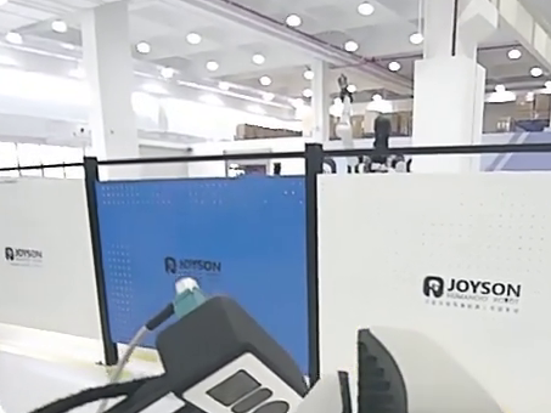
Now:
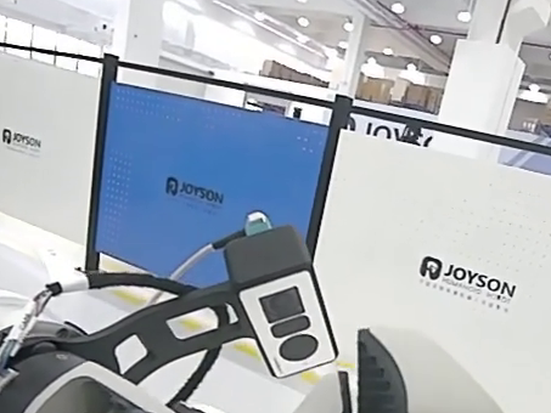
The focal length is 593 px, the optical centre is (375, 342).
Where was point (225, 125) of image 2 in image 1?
[211, 196]
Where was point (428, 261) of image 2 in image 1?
[430, 281]
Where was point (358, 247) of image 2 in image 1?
[358, 282]
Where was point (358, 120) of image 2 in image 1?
[337, 162]
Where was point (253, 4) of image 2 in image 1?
[215, 76]
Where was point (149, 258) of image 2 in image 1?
hidden
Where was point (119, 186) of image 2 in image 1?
[124, 277]
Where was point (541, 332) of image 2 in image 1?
out of view
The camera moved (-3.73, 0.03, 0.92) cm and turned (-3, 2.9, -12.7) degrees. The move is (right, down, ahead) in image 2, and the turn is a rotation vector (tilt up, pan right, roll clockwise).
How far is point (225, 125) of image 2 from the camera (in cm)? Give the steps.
Same point in image 1: (211, 196)
Lens distortion: small
Corrected for the turn = (211, 196) rotated by (3, -2.9, 12.7) degrees = (216, 123)
Disparity in x = 216 − 225 = -9 px, too small to triangulate
Estimated depth ≈ 229.5 cm
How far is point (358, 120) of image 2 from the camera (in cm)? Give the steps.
Same point in image 1: (337, 162)
Lens distortion: small
Corrected for the turn = (337, 162) rotated by (3, -2.9, 12.7) degrees = (351, 120)
Disparity in x = 351 − 358 = -7 px, too small to triangulate
Estimated depth ≈ 209.8 cm
